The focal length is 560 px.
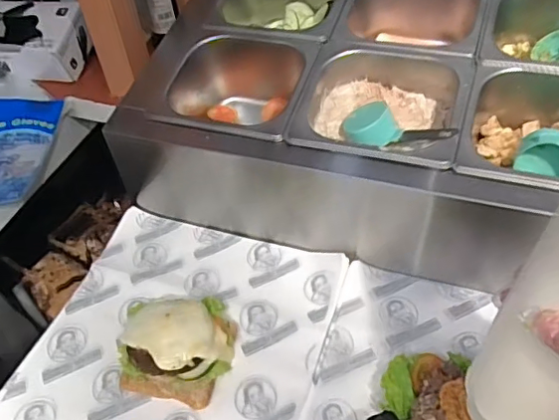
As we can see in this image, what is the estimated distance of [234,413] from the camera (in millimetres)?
551

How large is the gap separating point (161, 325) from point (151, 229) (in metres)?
0.189

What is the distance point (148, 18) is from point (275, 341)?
0.518m

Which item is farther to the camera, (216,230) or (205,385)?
(216,230)

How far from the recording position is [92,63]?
0.865 m

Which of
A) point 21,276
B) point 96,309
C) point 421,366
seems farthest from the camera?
point 21,276

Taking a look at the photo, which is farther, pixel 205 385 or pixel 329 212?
pixel 329 212

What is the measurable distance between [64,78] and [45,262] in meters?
0.375

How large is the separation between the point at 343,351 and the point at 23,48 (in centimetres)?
64.3

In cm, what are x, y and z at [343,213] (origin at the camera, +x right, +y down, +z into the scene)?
(8.1, 0.4, 70.0)

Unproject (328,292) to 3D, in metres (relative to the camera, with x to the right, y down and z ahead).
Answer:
(0.056, 0.093, 0.632)

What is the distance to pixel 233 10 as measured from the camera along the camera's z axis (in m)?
0.803

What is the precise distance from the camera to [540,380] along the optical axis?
34.2 cm

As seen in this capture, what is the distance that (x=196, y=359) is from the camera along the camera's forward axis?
55.4 cm

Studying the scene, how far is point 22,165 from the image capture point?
2.395 feet

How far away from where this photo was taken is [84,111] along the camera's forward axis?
2.751 ft

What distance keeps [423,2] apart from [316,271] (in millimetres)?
393

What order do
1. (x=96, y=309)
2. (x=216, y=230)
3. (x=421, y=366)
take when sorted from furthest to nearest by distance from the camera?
1. (x=216, y=230)
2. (x=96, y=309)
3. (x=421, y=366)

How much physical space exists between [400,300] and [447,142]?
0.183 m

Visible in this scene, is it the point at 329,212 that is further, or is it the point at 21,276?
the point at 21,276

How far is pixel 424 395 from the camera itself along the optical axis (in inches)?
19.89

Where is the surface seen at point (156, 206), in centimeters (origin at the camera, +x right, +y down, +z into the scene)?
(-16.5, -0.5, 74.9)

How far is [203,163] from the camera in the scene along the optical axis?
794 mm
